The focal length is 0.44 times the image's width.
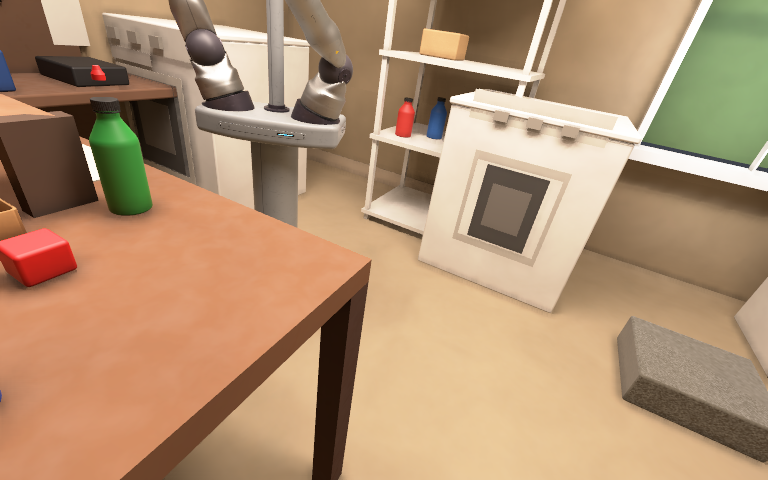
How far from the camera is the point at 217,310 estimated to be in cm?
47.9

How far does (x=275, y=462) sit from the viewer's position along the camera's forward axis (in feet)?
3.336

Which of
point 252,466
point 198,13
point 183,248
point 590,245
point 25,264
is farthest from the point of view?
point 590,245

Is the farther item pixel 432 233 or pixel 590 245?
pixel 590 245

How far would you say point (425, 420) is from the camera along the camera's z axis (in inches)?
46.92

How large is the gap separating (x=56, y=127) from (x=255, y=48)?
4.831ft

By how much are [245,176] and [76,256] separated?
63.48 inches

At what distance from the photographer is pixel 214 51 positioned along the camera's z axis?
1.108 meters

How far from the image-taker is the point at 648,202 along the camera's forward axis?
217.4 centimetres

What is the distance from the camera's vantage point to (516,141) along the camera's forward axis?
1.535m

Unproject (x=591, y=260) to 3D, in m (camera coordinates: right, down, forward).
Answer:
(1.375, 0.136, 2.329)

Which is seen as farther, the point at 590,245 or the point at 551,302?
the point at 590,245

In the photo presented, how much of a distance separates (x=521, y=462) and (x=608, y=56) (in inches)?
83.64

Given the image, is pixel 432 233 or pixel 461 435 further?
pixel 432 233

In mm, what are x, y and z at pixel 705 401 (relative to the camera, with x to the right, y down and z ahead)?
(1130, 568, 1235)

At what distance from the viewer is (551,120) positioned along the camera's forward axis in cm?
143.2

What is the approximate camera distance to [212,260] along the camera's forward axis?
22.50 inches

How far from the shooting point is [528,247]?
1696mm

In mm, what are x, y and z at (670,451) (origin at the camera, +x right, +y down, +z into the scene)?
(991, 732, 1215)

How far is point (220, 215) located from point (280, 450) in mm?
761

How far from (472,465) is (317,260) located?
2.956 feet

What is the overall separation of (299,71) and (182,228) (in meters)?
1.822

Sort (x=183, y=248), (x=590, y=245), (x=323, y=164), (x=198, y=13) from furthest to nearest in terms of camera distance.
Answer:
(x=323, y=164), (x=590, y=245), (x=198, y=13), (x=183, y=248)
